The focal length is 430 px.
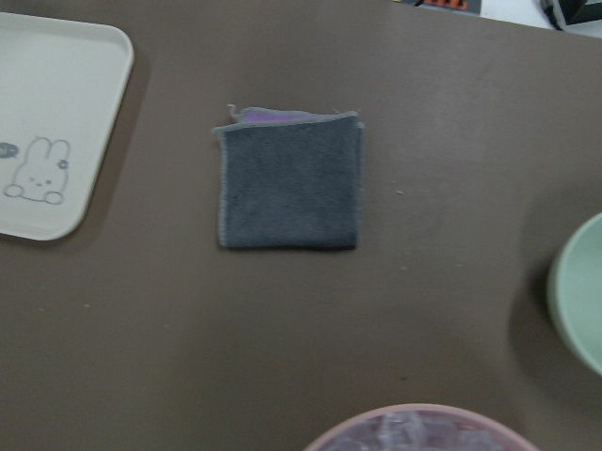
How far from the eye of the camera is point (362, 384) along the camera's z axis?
35.0 cm

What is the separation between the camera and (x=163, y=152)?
406 mm

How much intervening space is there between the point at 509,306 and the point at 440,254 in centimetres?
6.8

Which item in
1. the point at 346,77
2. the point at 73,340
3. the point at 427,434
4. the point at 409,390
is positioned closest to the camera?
the point at 427,434

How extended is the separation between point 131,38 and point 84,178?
0.496 feet

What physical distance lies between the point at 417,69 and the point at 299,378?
0.298 metres

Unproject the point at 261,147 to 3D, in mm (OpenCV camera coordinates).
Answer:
(-37, -69, 394)

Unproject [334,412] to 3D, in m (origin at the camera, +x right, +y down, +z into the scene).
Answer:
(0.026, 0.150, 0.347)

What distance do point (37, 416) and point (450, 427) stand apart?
328 millimetres

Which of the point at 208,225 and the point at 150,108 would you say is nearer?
the point at 208,225

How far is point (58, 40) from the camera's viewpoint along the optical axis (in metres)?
0.440

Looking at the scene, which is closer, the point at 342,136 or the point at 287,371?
the point at 287,371

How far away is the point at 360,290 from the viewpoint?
0.367 meters

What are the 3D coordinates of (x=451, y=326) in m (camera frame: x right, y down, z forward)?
(0.122, 0.084, 0.356)

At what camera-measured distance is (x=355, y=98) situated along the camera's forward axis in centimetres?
40.6

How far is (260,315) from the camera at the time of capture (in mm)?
368

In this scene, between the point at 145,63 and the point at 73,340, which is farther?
the point at 145,63

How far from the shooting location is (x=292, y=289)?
0.371 meters

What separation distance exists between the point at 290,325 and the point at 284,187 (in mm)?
120

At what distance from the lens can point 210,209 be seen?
39.1cm

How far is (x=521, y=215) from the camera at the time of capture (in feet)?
1.220

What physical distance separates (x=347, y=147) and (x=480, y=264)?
151mm

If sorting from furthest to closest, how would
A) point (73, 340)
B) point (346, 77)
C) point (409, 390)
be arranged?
1. point (346, 77)
2. point (73, 340)
3. point (409, 390)
